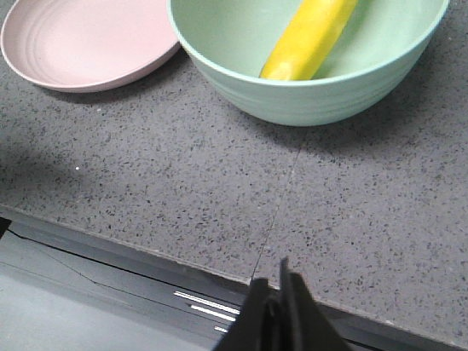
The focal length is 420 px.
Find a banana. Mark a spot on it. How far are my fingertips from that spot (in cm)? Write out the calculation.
Where the fingertips would meet: at (280, 309), depth ≈ 11.7 cm
Banana: at (305, 43), depth ≈ 32.7 cm
Forward = object depth - fingertip depth = 32.7 - 11.7 = 21.0 cm
Right of the fingertips ≈ 2.5 cm
Down from the fingertips ≈ -14.9 cm
Straight-line distance = sqrt(forward^2 + right^2 + down^2) = sqrt(21.0^2 + 2.5^2 + (-14.9)^2) = 25.9 cm
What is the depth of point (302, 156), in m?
0.34
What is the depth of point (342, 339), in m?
0.08
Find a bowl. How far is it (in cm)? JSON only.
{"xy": [228, 37], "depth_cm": 36.5}
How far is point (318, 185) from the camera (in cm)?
32.7
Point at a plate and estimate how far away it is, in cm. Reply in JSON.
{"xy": [71, 46], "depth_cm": 42.7}
